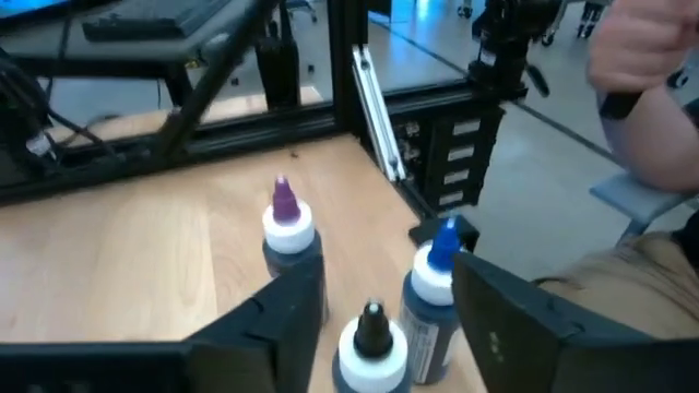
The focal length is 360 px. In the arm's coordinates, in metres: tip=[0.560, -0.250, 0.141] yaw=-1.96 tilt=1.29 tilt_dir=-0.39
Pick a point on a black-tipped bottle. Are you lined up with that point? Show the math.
Black-tipped bottle: pixel (370, 341)
Spot straight below the gripper: (382, 308)
Gap right in the picture ≈ -0.004 m
Gap up in the picture ≈ -0.005 m
Picture right, in the arm's axes = (cos(yaw), sin(yaw)) = (cos(-1.96), sin(-1.96)) = (-0.379, -0.925)
Picture up, in the arm's axes = (-sin(yaw), cos(yaw)) = (0.925, -0.379)
Move = gap right * picture right + gap up * picture up = -0.004 * (-0.379, -0.925) + (-0.005) * (0.925, -0.379) = (-0.003, 0.006) m
Target = tip + move = (0.560, -0.250) + (-0.003, 0.006) = (0.557, -0.244) m
Distance to move = sqrt((-0.003)^2 + 0.006^2) = 0.007 m
Lined up (within 0.02 m)? 0.007 < 0.02, so yes
